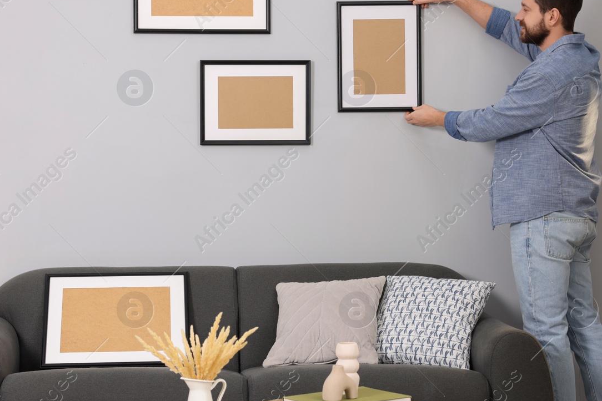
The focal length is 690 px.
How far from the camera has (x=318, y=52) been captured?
3.24 meters

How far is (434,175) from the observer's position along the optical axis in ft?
10.8

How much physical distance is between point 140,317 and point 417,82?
65.0 inches

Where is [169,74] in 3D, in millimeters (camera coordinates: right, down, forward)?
(-605, -584, 3143)

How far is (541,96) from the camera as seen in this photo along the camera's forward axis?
2803mm

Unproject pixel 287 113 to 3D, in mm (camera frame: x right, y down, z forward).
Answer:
(-65, -401, 3200)

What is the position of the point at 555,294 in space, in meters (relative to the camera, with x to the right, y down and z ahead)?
(0.99, 0.37, 2.78)

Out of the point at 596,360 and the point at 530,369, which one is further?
the point at 596,360

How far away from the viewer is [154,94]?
10.3 feet

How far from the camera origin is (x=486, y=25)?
326 cm

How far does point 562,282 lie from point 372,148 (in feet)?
3.31

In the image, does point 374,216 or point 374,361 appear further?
point 374,216

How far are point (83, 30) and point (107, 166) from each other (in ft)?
2.08

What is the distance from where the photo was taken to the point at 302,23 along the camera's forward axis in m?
3.23

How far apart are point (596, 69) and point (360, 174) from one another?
1067mm

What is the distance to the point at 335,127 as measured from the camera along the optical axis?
3.24 metres

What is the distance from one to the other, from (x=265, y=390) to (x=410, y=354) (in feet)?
2.01

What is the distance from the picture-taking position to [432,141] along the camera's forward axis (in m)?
3.30

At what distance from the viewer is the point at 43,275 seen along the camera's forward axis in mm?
2887

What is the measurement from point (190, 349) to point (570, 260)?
1.68 metres
